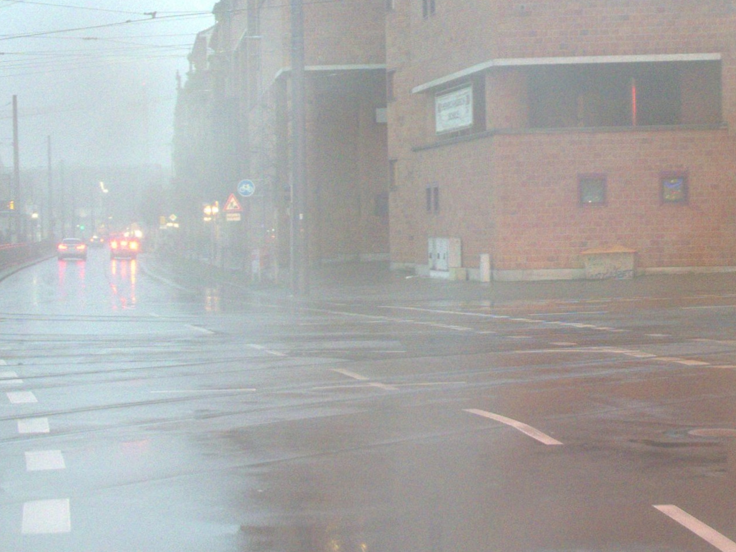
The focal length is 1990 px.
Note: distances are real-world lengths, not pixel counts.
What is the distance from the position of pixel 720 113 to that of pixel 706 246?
15.0ft

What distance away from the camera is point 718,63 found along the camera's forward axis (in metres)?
59.7

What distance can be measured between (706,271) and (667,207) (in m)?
2.18

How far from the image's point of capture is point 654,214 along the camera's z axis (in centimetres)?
5845

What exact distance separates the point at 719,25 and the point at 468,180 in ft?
35.1

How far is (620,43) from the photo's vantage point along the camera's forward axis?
5841 cm

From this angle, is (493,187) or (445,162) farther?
(445,162)

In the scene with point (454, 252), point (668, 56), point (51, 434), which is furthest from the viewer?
point (454, 252)

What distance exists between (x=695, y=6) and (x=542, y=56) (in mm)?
4695

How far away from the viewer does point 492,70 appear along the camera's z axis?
202 ft

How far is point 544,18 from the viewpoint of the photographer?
5869 centimetres

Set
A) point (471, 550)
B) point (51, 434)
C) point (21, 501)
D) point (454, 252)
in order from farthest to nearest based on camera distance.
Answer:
point (454, 252) > point (51, 434) > point (21, 501) > point (471, 550)

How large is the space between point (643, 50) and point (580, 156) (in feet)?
11.8

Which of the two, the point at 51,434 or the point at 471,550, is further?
the point at 51,434

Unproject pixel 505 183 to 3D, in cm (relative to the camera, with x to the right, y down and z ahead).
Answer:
(414, -278, 5999)

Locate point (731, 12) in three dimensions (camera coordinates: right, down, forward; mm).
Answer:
(10655, -7683, 57953)

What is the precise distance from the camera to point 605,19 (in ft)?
192

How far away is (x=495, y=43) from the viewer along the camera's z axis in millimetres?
60863

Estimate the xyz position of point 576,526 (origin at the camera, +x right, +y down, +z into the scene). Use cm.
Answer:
(620, 737, 5903)

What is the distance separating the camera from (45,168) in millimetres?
50459

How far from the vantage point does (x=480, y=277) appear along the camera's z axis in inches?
2469

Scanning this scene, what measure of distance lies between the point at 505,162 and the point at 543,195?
1.74 metres

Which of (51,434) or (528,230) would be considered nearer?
(51,434)
